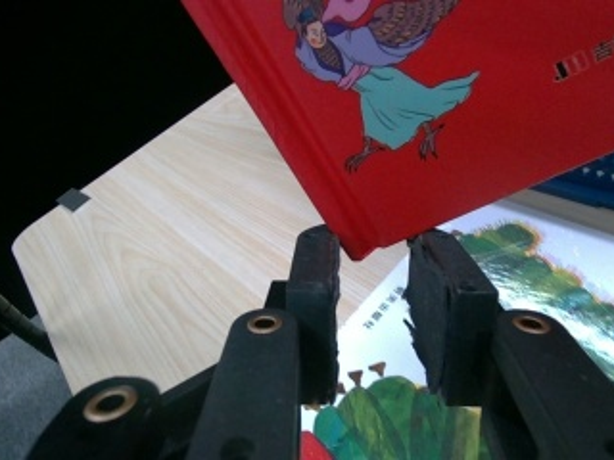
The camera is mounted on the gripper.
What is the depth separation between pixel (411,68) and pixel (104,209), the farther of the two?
Roughly 30.2 centimetres farther from the camera.
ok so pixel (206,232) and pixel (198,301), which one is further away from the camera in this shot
That would be pixel (206,232).
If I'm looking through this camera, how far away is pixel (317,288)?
Somewhere near 7.5 centimetres.
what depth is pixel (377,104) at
Estimated at 8.1 centimetres.
